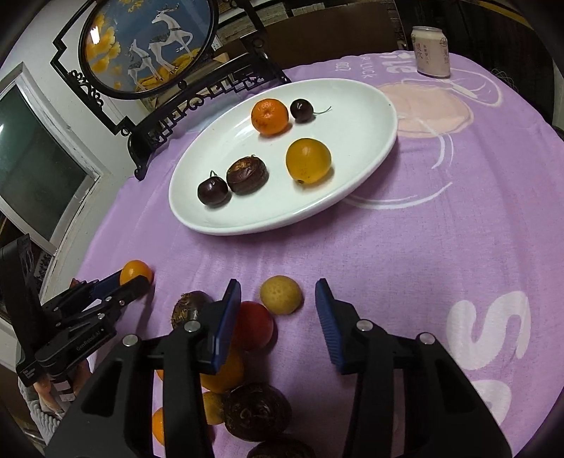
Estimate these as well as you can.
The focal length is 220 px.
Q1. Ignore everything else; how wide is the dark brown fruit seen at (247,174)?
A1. Looks like 1.5 inches.

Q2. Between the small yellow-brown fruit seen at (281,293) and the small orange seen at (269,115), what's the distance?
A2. Estimated: 7.6 inches.

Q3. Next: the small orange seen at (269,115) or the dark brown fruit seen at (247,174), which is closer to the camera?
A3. The dark brown fruit sits closer.

